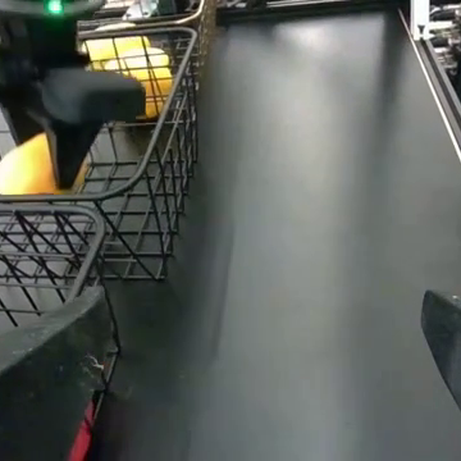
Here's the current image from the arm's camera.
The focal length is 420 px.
Gripper yanks the yellow fruit near (x=24, y=172) sideways, camera view: which way does it go, left or right?
A. left
B. right
Answer: B
From the wrist camera's view, which side of the yellow fruit near (x=24, y=172) faces away from the gripper: left or right?
A. left
B. right
Answer: A
